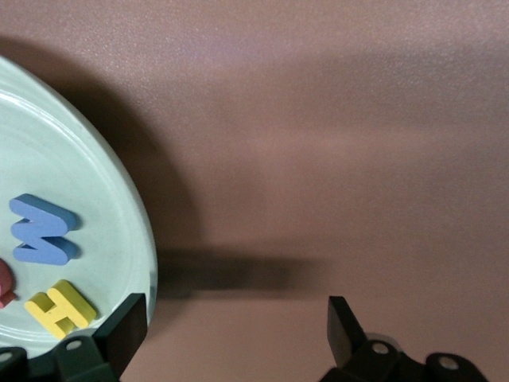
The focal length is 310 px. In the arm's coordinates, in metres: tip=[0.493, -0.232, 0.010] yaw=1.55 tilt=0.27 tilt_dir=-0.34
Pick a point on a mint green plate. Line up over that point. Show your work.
Mint green plate: at (57, 159)
Spot straight below the gripper: (241, 290)
Error right in the picture ≈ -0.090 m
Error up in the picture ≈ 0.080 m
Picture right, in the arm's axes = (cos(yaw), sin(yaw)) = (cos(1.55), sin(1.55)) = (0.021, 1.000)
Picture up, in the arm's axes = (-sin(yaw), cos(yaw)) = (-1.000, 0.021)
Move = error right × picture right + error up × picture up = -0.090 × (0.021, 1.000) + 0.080 × (-1.000, 0.021) = (-0.082, -0.088) m
Target = tip + move = (0.493, -0.232) + (-0.082, -0.088) = (0.411, -0.320) m
Length of the move = √((-0.082)² + (-0.088)²) = 0.120 m
Lined up already (within 0.02 m)? 0.120 ≥ 0.02, so no
